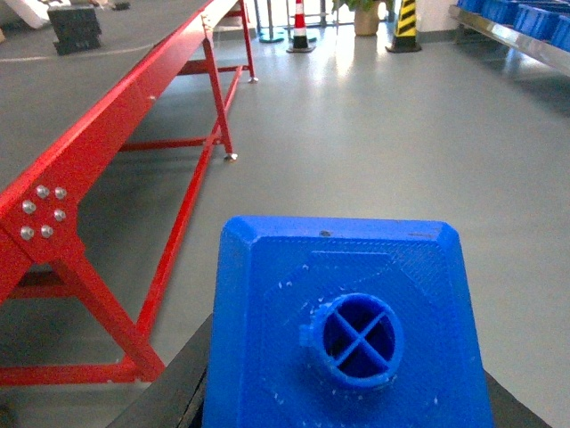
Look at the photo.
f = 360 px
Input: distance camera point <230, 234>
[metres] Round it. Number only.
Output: 0.07
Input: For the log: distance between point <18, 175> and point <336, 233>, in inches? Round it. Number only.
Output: 25
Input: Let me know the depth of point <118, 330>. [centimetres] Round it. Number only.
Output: 80
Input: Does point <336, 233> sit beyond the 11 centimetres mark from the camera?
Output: no
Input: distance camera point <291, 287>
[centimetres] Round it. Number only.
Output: 6
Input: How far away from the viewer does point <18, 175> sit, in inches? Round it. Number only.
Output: 21
